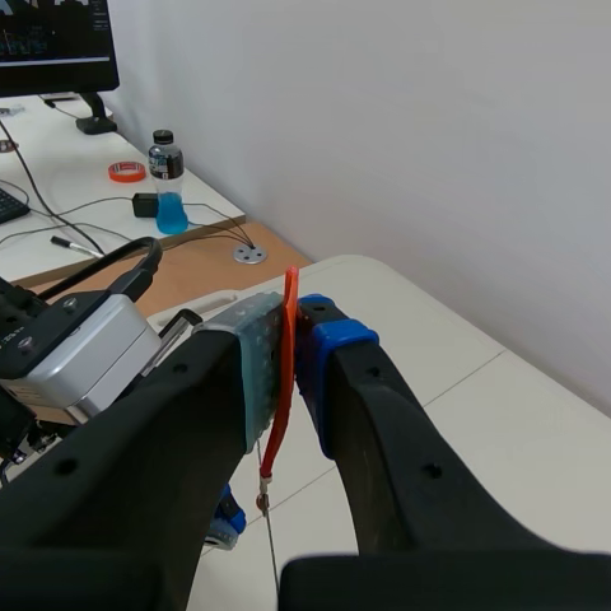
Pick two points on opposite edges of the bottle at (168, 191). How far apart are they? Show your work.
Real span ≈ 22.5 cm
Opposite edges: (163, 130), (172, 233)
Apparent span = √((172 − 163)² + (233 − 130)²) = 103 px
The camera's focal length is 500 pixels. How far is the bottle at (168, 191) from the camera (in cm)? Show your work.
Depth = focal length × real span ÷ apparent span = 500 × 22.5 ÷ 103 = 109.2 cm
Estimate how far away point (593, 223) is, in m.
0.612
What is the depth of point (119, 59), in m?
1.466
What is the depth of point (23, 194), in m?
1.173
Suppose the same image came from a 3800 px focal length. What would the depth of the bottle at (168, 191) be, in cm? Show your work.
Depth = focal length × real span ÷ apparent span = 3800 × 22.5 ÷ 103 = 830.1 cm
